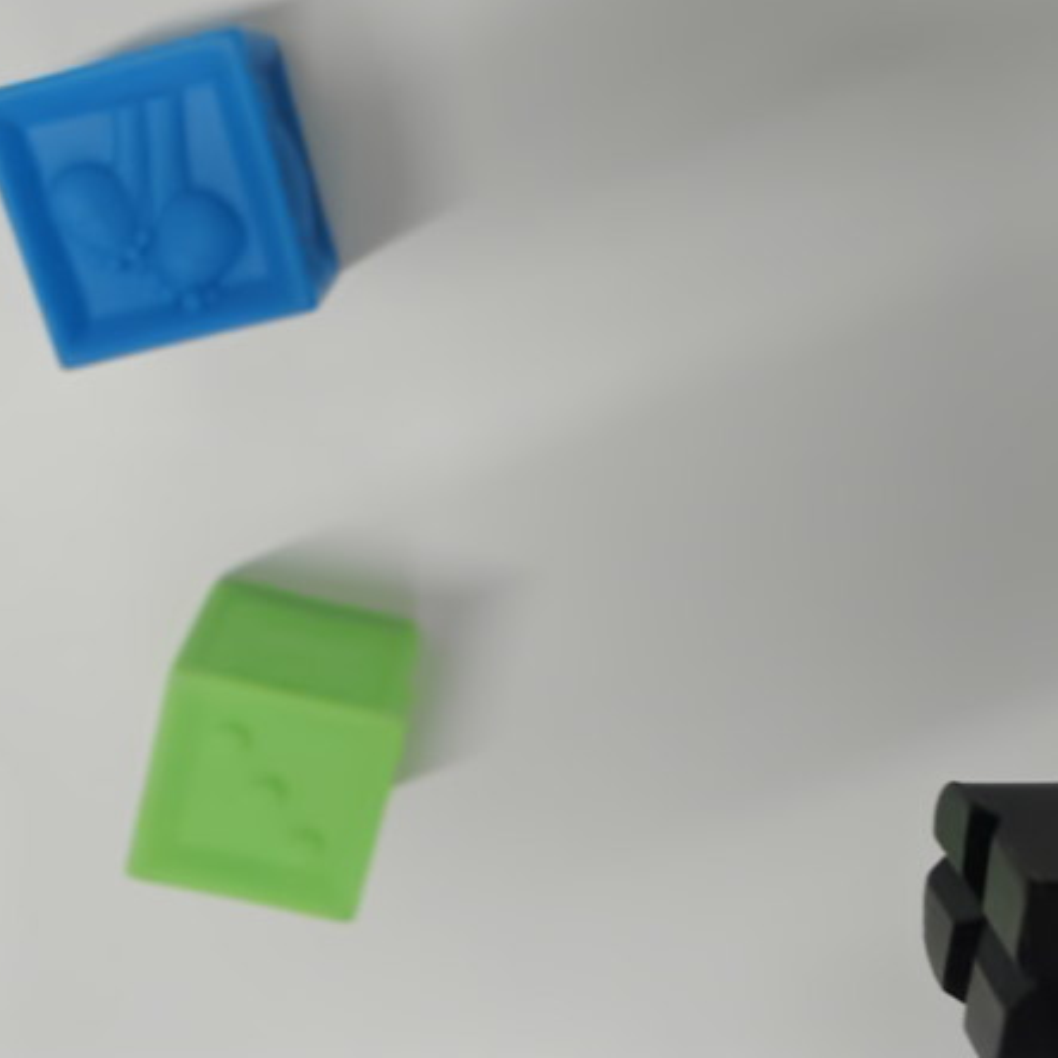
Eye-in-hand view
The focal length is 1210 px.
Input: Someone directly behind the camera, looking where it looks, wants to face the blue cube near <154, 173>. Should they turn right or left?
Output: left
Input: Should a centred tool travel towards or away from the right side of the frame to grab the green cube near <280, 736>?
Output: away from
